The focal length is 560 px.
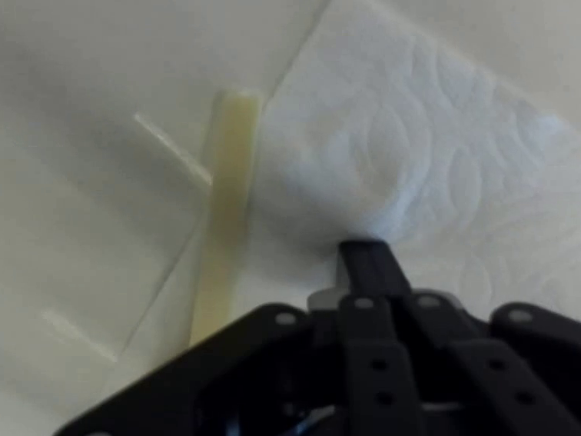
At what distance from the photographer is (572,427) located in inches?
3.27

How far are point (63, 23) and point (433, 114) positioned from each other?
94mm

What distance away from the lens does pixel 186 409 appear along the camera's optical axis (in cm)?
9.3

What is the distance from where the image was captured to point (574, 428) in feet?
0.270

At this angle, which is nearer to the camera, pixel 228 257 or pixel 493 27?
pixel 493 27

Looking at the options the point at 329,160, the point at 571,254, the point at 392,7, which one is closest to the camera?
the point at 392,7

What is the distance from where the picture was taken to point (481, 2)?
0.131 metres

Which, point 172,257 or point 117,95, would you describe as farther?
point 172,257

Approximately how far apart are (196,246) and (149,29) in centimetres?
6.5

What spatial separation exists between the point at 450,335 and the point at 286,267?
68 mm

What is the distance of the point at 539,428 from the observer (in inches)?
3.27

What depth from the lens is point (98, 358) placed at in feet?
0.644

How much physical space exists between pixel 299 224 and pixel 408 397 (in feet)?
0.261

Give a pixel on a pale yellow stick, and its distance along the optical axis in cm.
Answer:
(232, 180), 15.6 cm

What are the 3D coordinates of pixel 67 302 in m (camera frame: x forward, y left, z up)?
(0.181, 0.073, -0.027)

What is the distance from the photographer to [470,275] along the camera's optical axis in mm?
177

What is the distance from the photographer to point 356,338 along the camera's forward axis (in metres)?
0.109

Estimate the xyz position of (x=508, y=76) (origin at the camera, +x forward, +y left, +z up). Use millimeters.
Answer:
(142, -54, 35)
